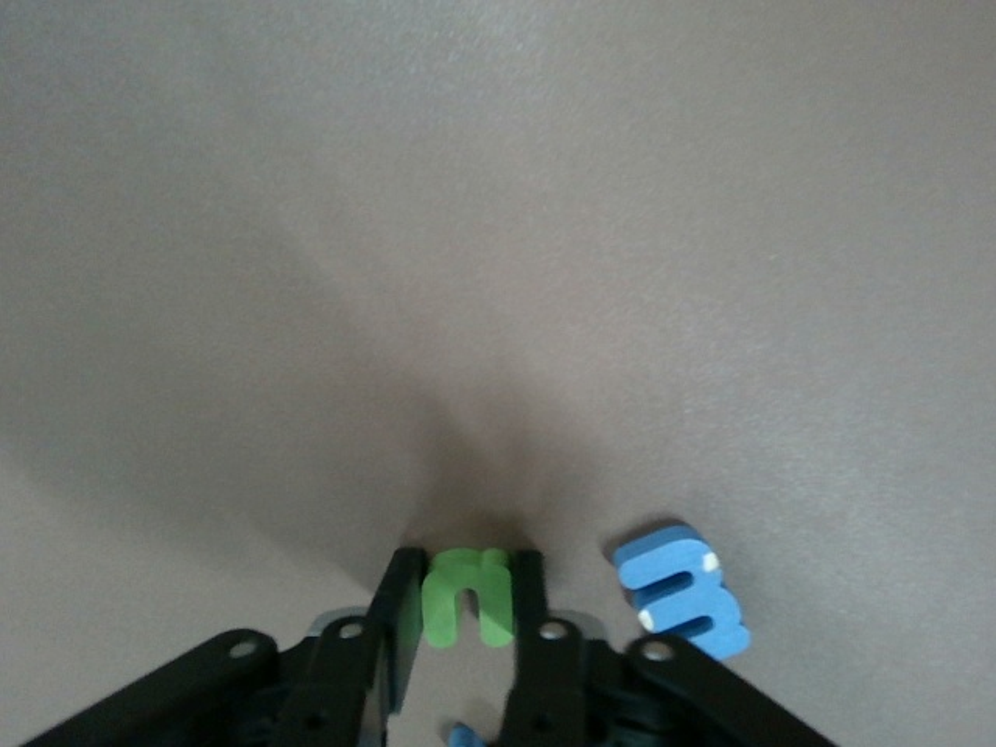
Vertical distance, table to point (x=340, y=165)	0.0 inches.
